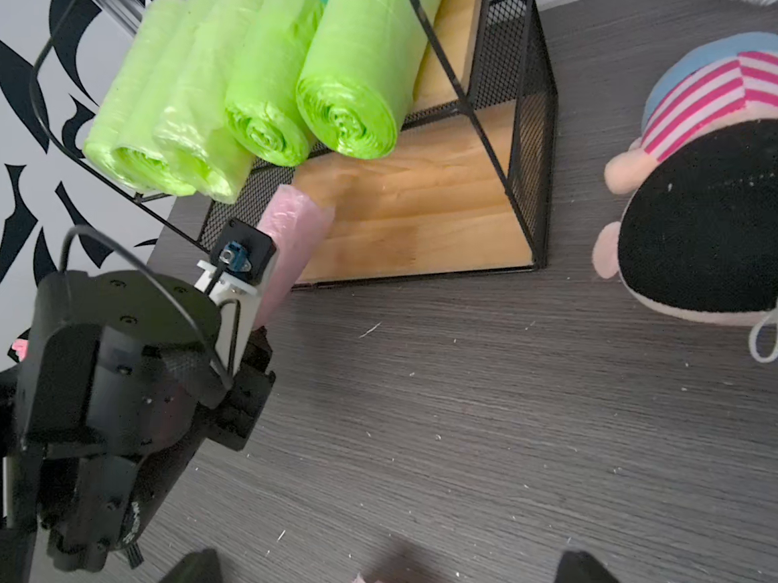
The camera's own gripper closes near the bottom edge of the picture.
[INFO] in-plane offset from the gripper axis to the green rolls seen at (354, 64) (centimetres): left 2; up 9
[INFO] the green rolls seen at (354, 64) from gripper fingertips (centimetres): 18
